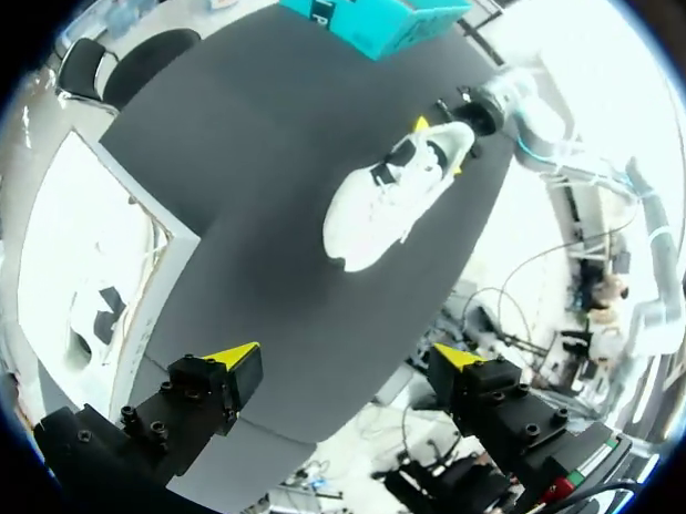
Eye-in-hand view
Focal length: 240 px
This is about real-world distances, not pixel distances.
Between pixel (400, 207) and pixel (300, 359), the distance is 26.7 centimetres.
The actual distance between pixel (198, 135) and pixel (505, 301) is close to 229.6 centimetres.
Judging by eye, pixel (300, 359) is 33.8 centimetres from the camera.
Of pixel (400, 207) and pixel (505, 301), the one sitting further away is pixel (505, 301).
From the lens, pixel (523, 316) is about 186.6 centimetres away.
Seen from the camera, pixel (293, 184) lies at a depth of 31.8 centimetres.
